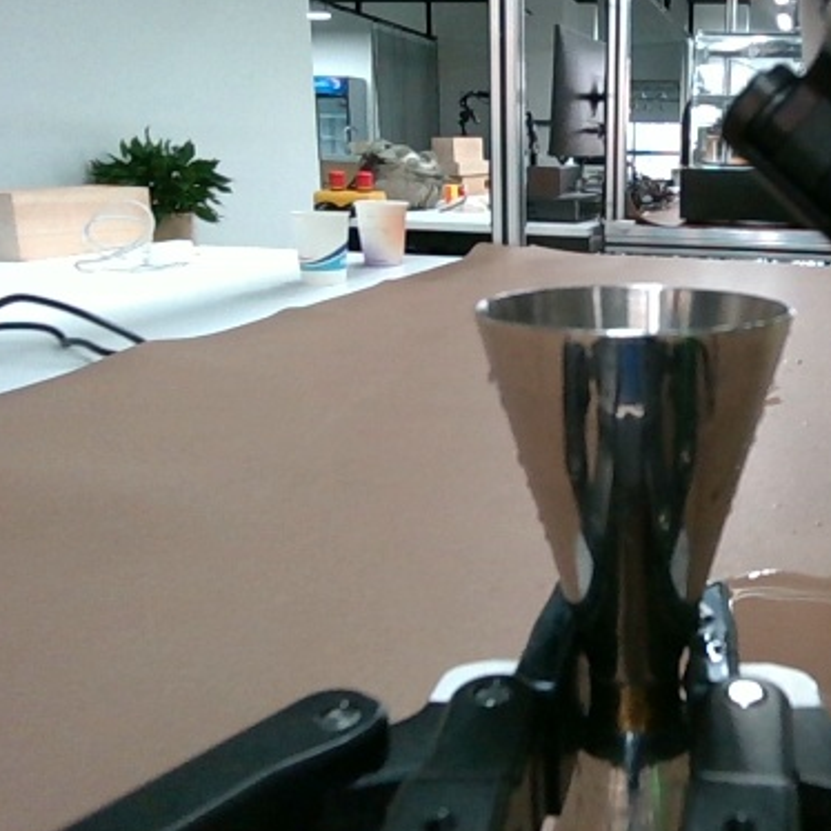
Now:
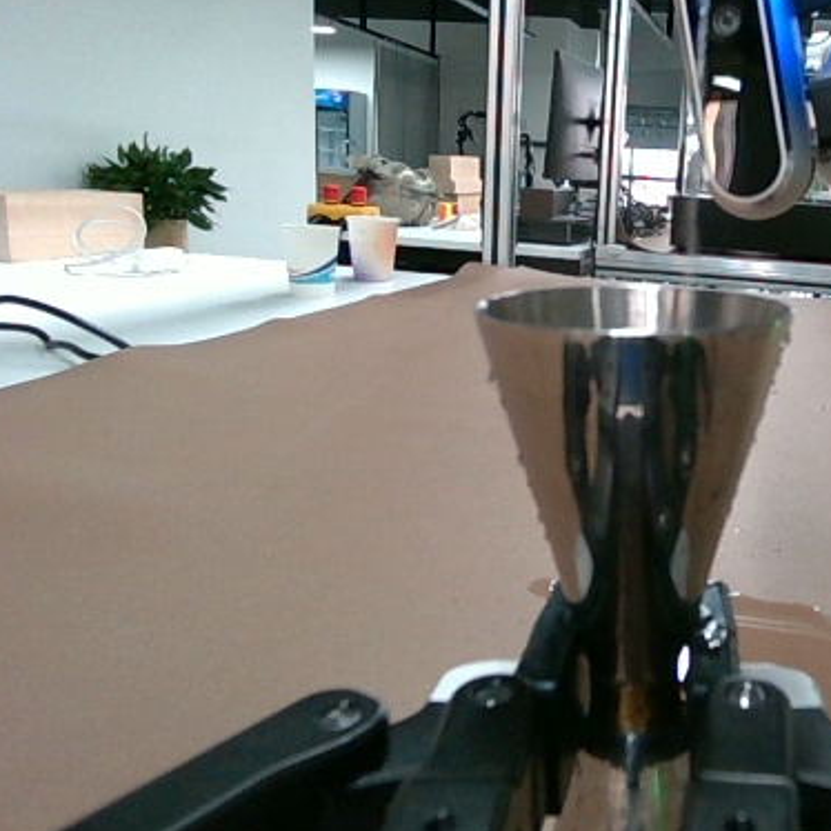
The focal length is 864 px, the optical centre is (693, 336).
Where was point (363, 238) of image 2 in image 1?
[371, 224]
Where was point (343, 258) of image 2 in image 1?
[353, 244]
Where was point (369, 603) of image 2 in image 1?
[407, 594]
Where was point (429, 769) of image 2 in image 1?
on the gripper
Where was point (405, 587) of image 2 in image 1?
[442, 577]
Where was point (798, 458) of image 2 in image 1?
out of view
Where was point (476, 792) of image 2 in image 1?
on the gripper
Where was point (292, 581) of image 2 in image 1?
[325, 574]
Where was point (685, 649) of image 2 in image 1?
moved
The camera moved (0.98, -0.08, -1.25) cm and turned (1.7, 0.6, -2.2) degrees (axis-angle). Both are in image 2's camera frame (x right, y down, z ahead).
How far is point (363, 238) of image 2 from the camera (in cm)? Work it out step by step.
Same point in image 1: (371, 224)
Lens distortion: small
With the camera's turn undone = (371, 224) rotated by (-1.7, -0.6, 2.2) degrees = (366, 237)
Shift in x = 366 − 363 = 3 px, too small to triangulate
Depth by eye ≈ 118.2 cm
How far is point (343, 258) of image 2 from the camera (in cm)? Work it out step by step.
Same point in image 1: (353, 244)
Lens distortion: small
With the camera's turn undone = (353, 244) rotated by (-1.7, -0.6, 2.2) degrees = (347, 256)
Shift in x = 347 − 343 = 4 px, too small to triangulate
Depth by eye ≈ 120.0 cm
